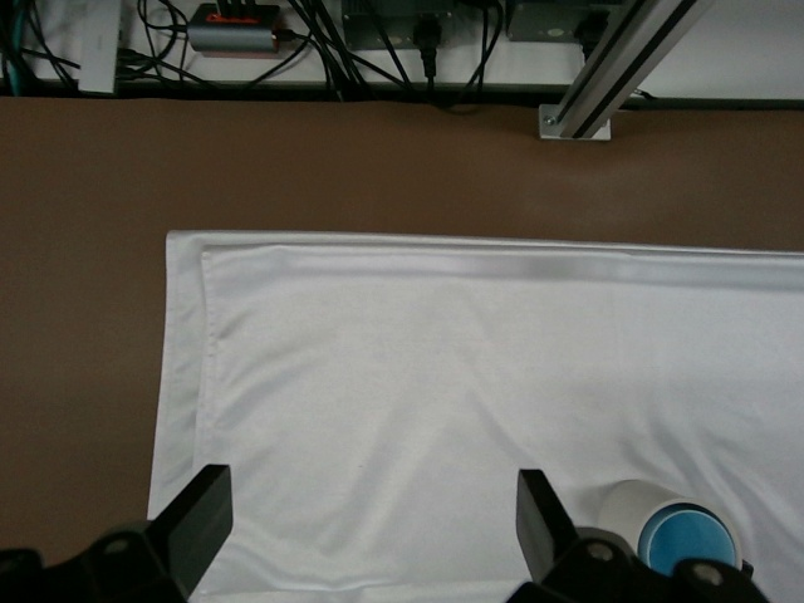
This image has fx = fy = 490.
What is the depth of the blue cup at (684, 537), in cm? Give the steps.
Physical span: about 7.8 cm
Edges: (638, 544), (728, 532)
Span in pixels = sqrt((728 - 638)^2 + (544 - 532)^2) = 91 px
Depth = focal length * physical span / span in pixels = 490 * 7.8 / 91 = 42.0 cm
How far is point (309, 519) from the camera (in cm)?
49.1
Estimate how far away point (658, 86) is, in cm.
55.3
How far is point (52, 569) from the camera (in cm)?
10.4
